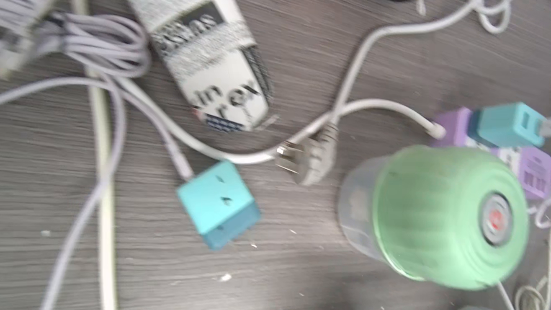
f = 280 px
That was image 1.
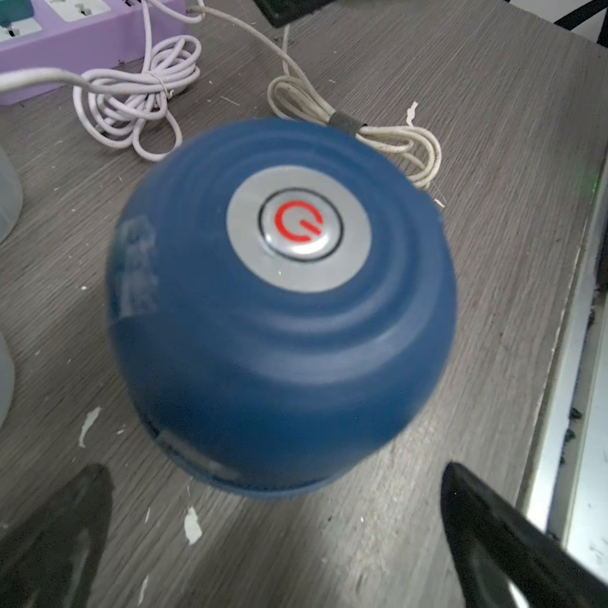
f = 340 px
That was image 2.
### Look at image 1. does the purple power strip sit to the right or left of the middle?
Right

